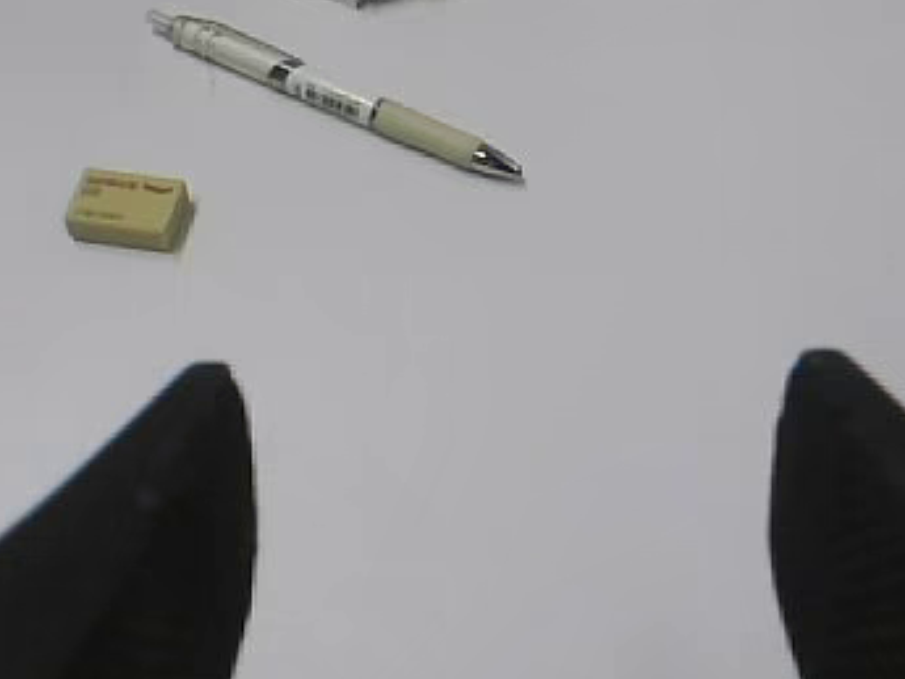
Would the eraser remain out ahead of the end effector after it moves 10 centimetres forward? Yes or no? Yes.
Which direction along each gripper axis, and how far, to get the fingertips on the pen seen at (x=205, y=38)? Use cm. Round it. left: 10, down: 7, forward: 33
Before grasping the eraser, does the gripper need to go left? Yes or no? Yes.
